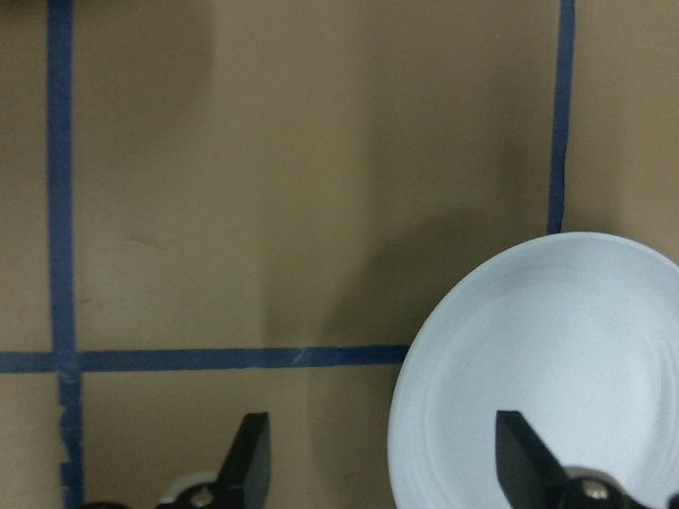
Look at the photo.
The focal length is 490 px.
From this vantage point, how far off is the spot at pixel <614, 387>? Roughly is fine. 28 centimeters
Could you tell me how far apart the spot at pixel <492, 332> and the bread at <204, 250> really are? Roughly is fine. no bread in this image
